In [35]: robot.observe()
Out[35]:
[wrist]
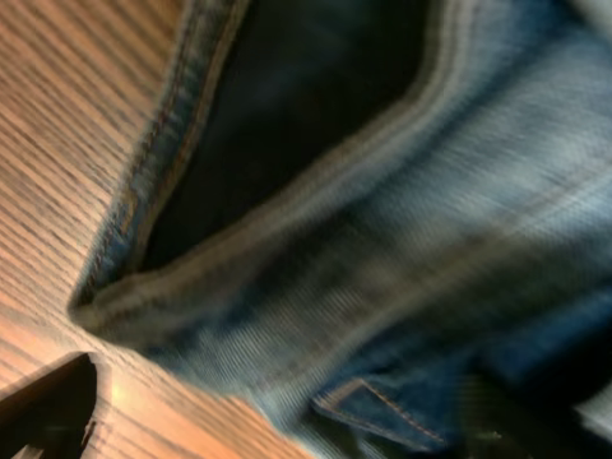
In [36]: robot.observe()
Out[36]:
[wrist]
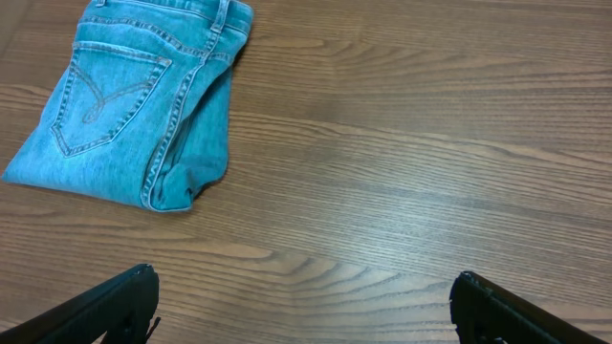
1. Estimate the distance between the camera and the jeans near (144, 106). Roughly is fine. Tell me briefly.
Looks like 347 mm.
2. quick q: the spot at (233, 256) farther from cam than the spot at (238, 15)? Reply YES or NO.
NO
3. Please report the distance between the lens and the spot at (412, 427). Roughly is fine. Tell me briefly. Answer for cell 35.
Looks like 118 mm.
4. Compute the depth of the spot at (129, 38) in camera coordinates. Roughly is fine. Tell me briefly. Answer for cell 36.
Approximately 370 mm.
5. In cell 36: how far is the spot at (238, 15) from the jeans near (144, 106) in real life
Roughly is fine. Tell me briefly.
Estimated: 167 mm.
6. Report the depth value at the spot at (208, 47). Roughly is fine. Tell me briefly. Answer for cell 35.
Depth: 75 mm.
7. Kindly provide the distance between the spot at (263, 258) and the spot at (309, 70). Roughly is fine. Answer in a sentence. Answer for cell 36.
It comes to 243 mm.
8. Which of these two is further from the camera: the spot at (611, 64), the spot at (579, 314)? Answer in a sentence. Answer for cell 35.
I think the spot at (579, 314).
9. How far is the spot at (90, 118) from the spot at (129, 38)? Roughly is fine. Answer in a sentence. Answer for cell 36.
I'd say 107 mm.
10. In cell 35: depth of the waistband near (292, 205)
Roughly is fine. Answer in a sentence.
The depth is 88 mm.
